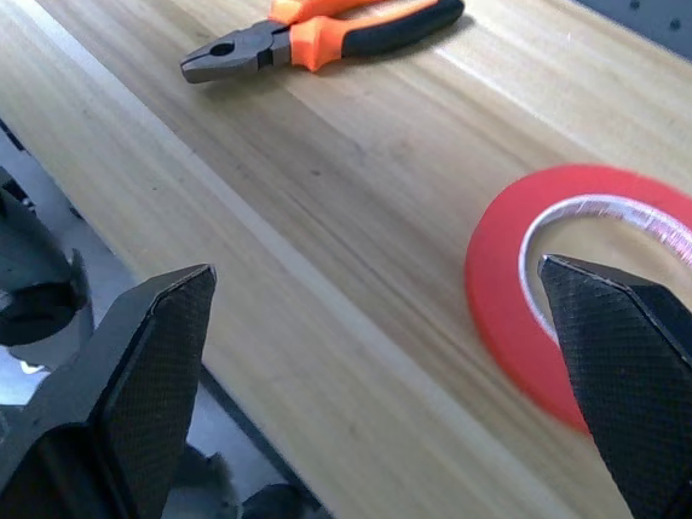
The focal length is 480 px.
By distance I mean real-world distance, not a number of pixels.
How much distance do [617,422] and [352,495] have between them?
0.097 meters

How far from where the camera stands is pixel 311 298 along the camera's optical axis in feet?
0.596

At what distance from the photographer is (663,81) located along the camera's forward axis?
261 millimetres

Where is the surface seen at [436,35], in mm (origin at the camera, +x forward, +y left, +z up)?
(271, -52, 129)

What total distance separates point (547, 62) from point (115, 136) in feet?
0.758

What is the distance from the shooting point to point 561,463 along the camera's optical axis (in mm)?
162

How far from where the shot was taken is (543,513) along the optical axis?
155mm

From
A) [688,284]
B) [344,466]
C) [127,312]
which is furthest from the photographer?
[688,284]

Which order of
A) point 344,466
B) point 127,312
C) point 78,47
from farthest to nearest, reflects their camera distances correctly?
point 78,47
point 344,466
point 127,312

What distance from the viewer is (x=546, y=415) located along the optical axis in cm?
16.9

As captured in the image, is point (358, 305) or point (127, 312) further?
point (358, 305)

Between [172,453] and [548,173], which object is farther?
[548,173]

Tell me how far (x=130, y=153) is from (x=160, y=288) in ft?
0.500

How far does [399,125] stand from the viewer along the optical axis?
0.231 m

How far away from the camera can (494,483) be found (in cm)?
15.7

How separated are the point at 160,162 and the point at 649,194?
0.220 m

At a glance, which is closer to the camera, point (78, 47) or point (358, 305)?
point (358, 305)

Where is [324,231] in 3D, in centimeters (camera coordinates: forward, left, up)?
(19.7, 0.9, 1.2)

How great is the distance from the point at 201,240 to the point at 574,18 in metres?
0.263

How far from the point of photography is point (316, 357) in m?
0.170

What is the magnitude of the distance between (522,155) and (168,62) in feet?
0.602

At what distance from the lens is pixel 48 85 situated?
22.5cm

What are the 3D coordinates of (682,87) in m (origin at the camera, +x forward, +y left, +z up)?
(0.259, -0.185, 0.094)
